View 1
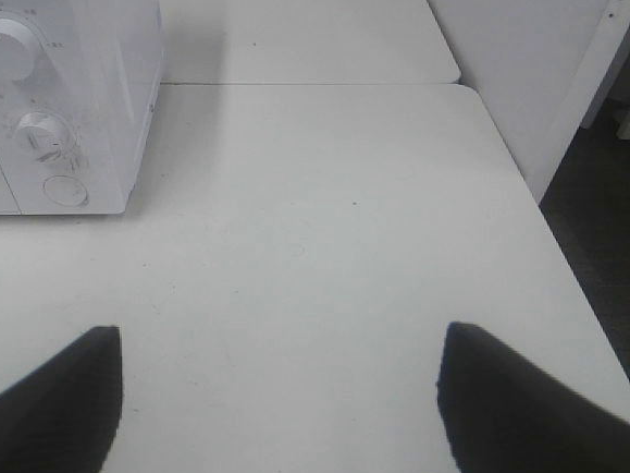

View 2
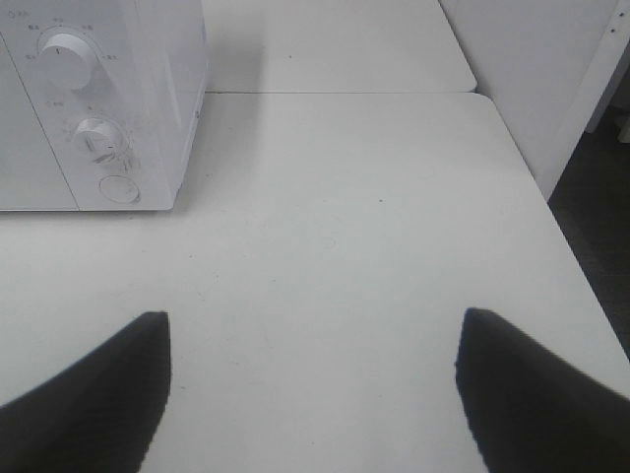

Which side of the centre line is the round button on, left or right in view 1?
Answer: left
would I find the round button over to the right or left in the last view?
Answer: left
